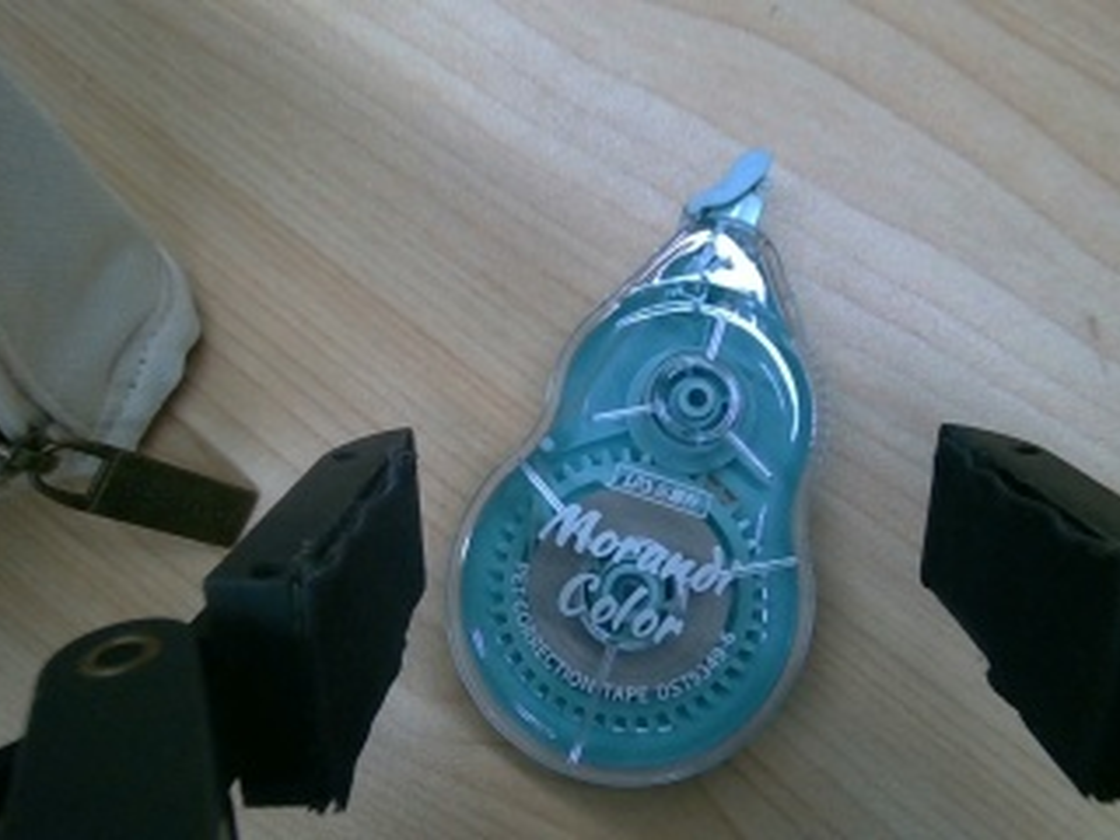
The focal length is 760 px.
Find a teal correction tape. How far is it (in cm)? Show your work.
Location: (631, 582)
Opposite edges: (631, 281), (631, 785)
Size in the image = 785 - 281 = 504 px
True size ≈ 7.4 cm
Depth = focal length * true size / size in the image = 760 * 7.4 / 504 = 11.2 cm
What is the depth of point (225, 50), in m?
0.131
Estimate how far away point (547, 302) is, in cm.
12.6
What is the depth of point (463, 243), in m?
0.127
